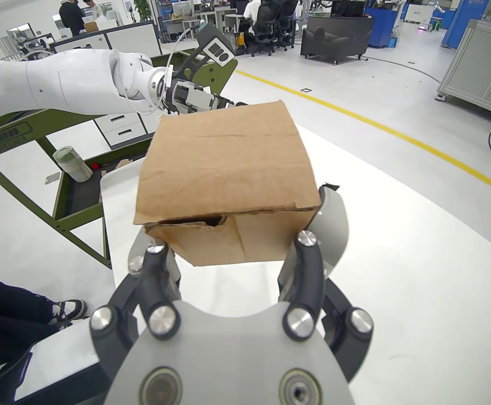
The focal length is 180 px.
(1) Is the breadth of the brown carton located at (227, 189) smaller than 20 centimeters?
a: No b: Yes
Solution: b
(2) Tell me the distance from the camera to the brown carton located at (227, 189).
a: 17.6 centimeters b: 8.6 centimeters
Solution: b
